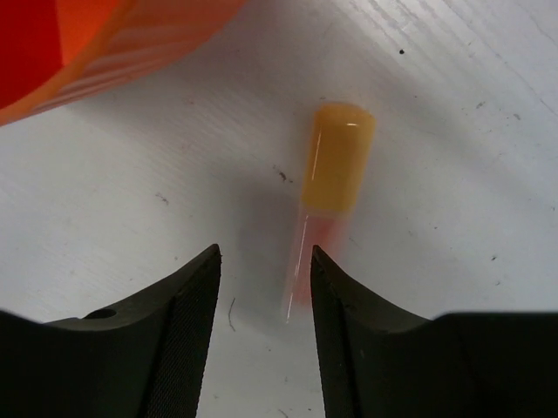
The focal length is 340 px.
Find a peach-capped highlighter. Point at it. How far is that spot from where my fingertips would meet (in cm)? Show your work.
Where the fingertips would meet: pixel (264, 252), depth ≈ 14.9 cm
Peach-capped highlighter: pixel (343, 126), depth ≈ 14.1 cm
Forward = object depth - fingertip depth = 14.1 - 14.9 = -0.8 cm
Right of the fingertips ≈ 3.3 cm
Down from the fingertips ≈ -5.3 cm
Total distance = √(forward² + right² + down²) = √((-0.8)² + 3.3² + (-5.3)²) = 6.3 cm
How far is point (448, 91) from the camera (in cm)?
13.0
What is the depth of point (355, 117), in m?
0.139
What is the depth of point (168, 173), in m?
0.163
